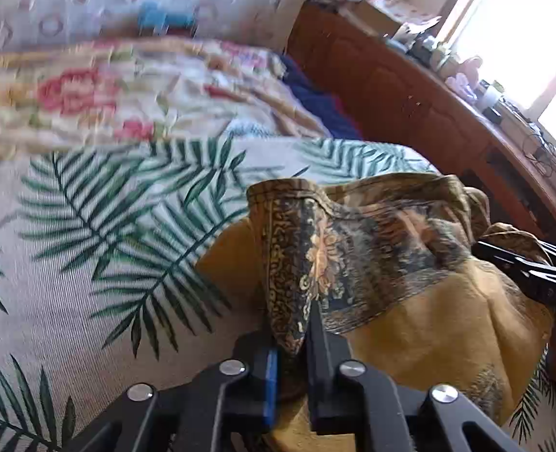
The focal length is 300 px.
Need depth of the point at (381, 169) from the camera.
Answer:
27.3 cm.
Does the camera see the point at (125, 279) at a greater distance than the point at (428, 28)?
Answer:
No.
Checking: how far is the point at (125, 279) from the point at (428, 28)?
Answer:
187.6 cm.
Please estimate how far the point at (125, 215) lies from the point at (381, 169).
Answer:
22.6 cm.
